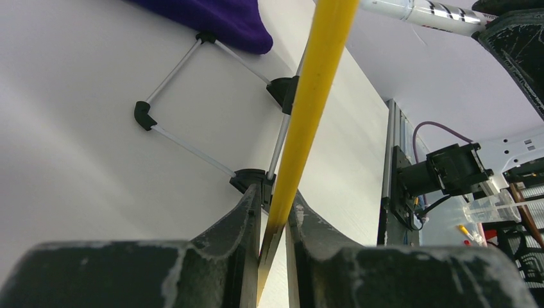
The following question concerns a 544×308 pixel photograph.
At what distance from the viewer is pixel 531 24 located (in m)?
0.112

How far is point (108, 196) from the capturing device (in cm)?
19.1

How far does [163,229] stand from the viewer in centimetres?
20.9

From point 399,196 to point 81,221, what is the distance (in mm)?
503

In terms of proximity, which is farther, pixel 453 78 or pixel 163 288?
pixel 453 78

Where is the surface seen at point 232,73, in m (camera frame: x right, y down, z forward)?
(-0.053, -0.099, 0.335)

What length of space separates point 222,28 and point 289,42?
166mm

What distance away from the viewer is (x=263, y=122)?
1.119 feet

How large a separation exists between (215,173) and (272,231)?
17.2 centimetres

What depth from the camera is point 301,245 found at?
0.231 feet

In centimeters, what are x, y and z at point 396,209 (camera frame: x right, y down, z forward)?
(21.6, 9.8, 49.4)

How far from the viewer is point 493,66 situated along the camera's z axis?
2.154ft

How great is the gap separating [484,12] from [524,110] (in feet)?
2.577

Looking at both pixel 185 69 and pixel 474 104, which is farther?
pixel 474 104

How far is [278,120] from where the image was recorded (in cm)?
36.4

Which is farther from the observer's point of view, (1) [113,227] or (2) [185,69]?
(2) [185,69]

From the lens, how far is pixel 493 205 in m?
0.844

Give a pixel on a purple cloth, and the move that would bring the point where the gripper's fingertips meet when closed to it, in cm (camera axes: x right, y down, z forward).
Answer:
(225, 19), offset (-5.9, -17.9, 17.8)
